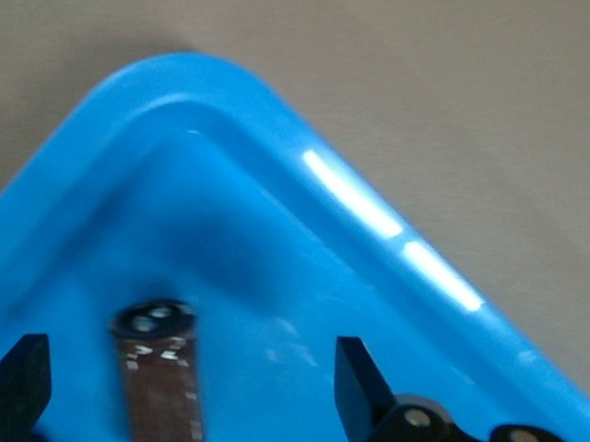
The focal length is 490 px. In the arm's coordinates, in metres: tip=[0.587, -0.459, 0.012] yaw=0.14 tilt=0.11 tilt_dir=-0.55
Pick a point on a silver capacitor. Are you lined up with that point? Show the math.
Silver capacitor: pixel (159, 392)
Spot straight below the gripper: (192, 362)
Error right in the image ≈ -0.011 m
Error up in the image ≈ -0.005 m
Image right, in the arm's axes = (cos(yaw), sin(yaw)) = (cos(0.14), sin(0.14)) = (0.990, 0.140)
Image up, in the arm's axes = (-sin(yaw), cos(yaw)) = (-0.140, 0.990)
Move = error right × image right + error up × image up = -0.011 × (0.990, 0.140) + (-0.005) × (-0.140, 0.990) = (-0.010, -0.006) m
Goal = tip + move = (0.587, -0.459) + (-0.010, -0.006) = (0.577, -0.465) m
Distance to move = √((-0.010)² + (-0.006)²) = 0.012 m
Lined up (within 0.02 m)? 0.012 < 0.02, so yes
